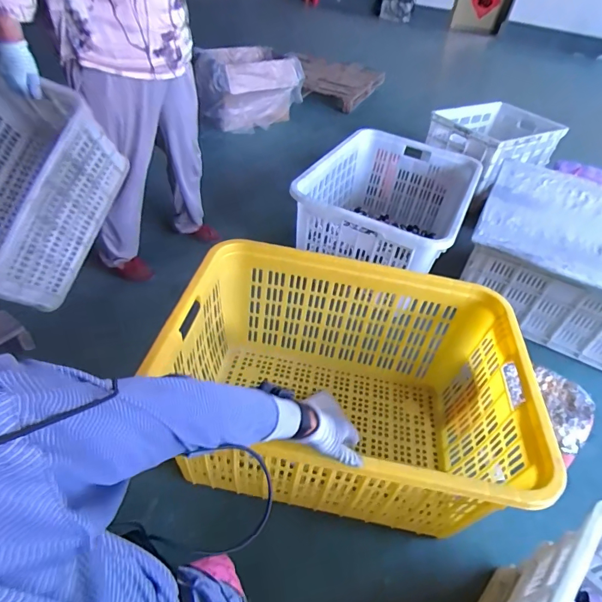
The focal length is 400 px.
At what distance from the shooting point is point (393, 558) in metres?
0.970

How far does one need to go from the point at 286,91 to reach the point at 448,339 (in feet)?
6.945

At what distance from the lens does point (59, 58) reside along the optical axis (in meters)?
1.006

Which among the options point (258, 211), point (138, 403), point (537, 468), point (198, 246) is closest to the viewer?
point (138, 403)

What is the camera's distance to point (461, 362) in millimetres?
1207

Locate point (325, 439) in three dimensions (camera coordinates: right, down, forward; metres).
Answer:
(0.040, 0.224, 0.639)

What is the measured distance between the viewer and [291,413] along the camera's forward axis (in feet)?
1.936

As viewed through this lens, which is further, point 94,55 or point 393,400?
point 393,400

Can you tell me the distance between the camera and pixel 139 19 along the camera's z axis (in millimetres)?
999

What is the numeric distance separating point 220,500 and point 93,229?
0.832m

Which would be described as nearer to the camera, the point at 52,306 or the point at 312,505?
the point at 312,505

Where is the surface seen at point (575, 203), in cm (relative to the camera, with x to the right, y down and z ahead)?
(106.2, -37.9, 153.2)

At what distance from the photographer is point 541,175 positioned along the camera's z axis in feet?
5.541

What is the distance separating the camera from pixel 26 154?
3.948 ft

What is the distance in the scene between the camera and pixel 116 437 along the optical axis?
0.318 meters

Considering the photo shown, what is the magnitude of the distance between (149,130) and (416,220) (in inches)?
54.65

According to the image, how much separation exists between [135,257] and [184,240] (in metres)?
0.278

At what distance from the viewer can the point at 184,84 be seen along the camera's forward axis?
121.7 cm

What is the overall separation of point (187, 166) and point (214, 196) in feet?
2.923

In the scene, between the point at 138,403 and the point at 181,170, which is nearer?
the point at 138,403

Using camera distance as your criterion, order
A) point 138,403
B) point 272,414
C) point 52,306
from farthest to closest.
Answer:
point 52,306, point 272,414, point 138,403

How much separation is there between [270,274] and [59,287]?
1.963ft

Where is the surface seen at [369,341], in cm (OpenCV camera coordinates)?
(22.3, 13.1, 128.7)
